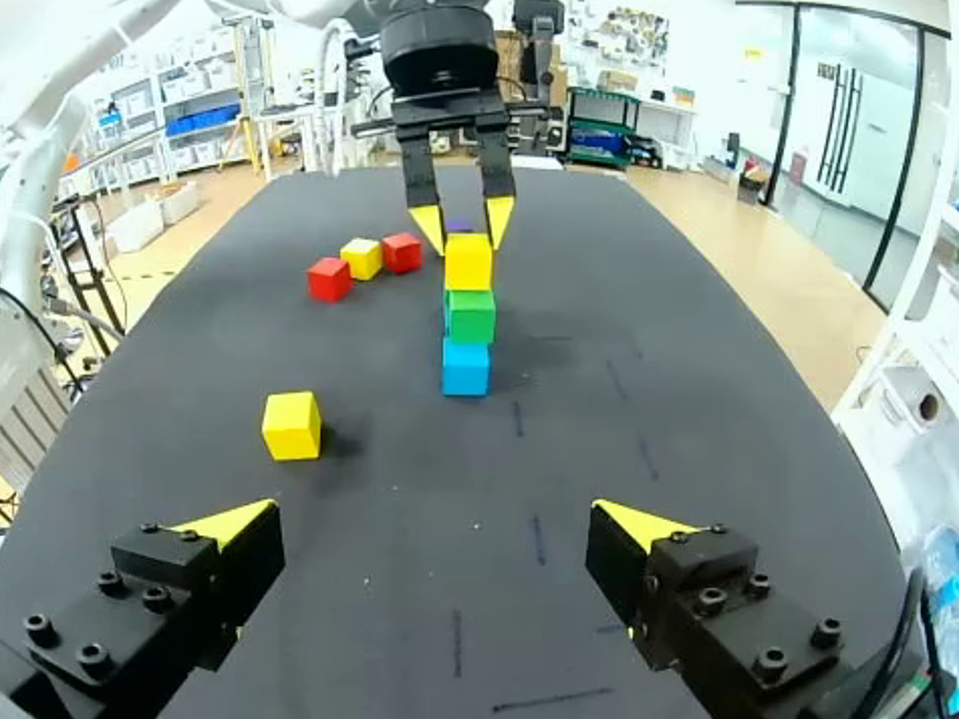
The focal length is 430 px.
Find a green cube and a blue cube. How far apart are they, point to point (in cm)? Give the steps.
Green cube: at (470, 311), depth ≈ 27.5 cm
Blue cube: at (466, 363), depth ≈ 28.2 cm
Offset across the image ≈ 3.4 cm
Depth offset = 28.2 − 27.5 = 0.7 cm
Straight-line distance = √(offset across the image² + depth offset²) = √(3.4² + 0.7²) = 3.5 cm
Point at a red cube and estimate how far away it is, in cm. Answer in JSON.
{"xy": [331, 272], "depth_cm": 37.3}
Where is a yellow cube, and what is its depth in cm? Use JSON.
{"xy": [291, 417], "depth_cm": 24.0}
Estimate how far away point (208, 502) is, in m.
0.223
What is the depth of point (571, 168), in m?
3.463
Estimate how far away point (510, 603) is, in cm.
18.6
